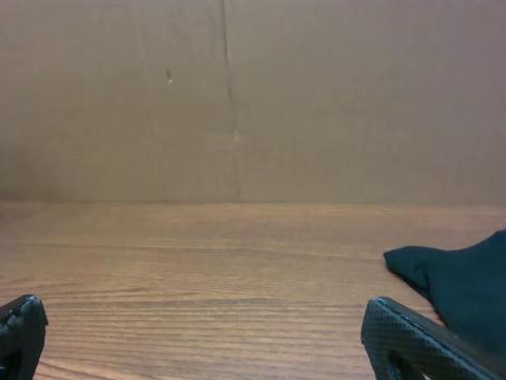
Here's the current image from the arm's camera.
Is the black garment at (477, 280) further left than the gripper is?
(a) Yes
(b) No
b
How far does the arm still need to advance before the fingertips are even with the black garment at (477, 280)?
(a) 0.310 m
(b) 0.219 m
b
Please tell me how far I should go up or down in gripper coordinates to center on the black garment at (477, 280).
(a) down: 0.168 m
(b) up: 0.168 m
a
